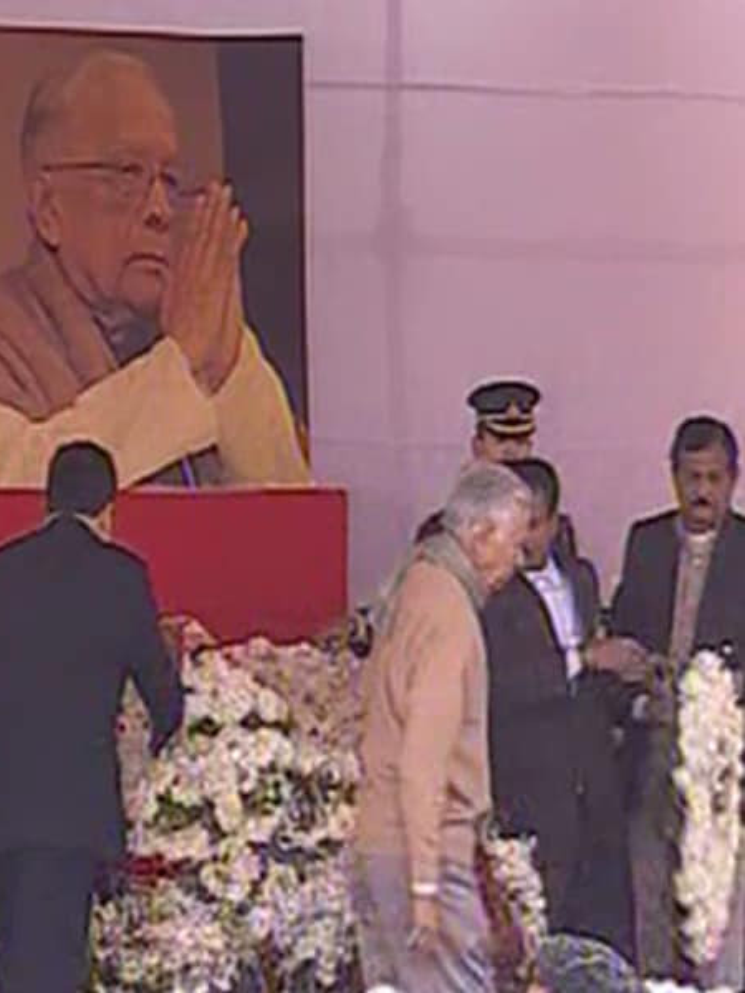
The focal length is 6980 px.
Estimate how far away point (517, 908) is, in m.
14.936
